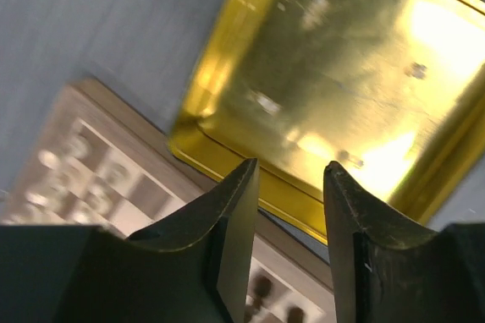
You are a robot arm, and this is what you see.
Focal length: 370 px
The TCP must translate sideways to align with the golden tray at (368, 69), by 0.052 m to the right.
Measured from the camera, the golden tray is 0.248 m away.
